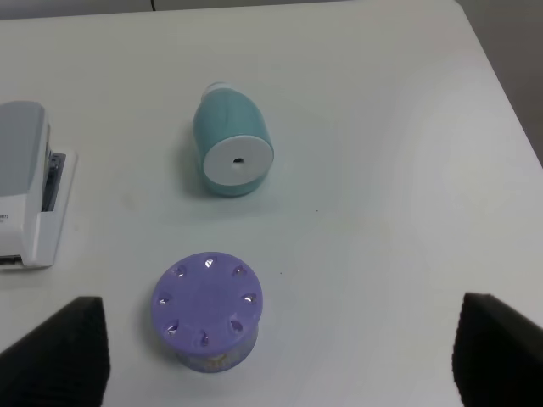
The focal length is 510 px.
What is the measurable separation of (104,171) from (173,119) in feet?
0.301

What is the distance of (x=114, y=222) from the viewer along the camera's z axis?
1.507 ft

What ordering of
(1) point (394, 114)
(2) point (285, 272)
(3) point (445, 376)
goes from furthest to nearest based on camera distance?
(1) point (394, 114) > (2) point (285, 272) > (3) point (445, 376)

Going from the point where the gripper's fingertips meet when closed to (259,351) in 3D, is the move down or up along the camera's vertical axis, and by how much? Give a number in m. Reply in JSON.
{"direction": "down", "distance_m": 0.077}

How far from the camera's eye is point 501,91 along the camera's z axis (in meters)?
0.549

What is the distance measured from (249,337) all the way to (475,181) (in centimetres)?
26.6

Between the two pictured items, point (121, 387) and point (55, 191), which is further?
point (55, 191)

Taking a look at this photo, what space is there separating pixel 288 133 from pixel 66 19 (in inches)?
13.87

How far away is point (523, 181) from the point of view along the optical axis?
18.58 inches

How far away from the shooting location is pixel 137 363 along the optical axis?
1.245 ft

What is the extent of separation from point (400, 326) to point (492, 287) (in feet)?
0.274

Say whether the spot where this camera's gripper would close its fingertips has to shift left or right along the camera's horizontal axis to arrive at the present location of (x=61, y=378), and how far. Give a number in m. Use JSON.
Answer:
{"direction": "left", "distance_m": 0.044}

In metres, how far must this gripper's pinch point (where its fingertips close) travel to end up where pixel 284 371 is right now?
0.268

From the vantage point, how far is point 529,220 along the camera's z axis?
445 mm

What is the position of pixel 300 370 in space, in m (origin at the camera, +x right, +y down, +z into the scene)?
(0.023, 0.119, 0.372)

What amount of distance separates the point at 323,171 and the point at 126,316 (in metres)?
0.220

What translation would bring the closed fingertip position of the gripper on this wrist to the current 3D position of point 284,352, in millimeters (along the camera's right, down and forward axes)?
(7, 78, 261)

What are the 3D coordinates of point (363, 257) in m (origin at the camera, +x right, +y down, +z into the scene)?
(0.079, 0.042, 0.429)

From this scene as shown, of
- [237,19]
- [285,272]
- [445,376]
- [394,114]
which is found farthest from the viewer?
[237,19]

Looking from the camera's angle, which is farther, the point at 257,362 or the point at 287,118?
the point at 287,118

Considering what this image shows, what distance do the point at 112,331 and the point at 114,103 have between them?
0.880 feet

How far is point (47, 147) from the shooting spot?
0.453 meters

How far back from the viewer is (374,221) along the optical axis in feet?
1.480

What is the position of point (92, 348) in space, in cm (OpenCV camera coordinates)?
(-3.8, 3.1, 11.1)

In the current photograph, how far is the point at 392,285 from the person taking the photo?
1.352ft

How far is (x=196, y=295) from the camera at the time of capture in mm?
348

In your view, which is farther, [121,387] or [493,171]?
[493,171]
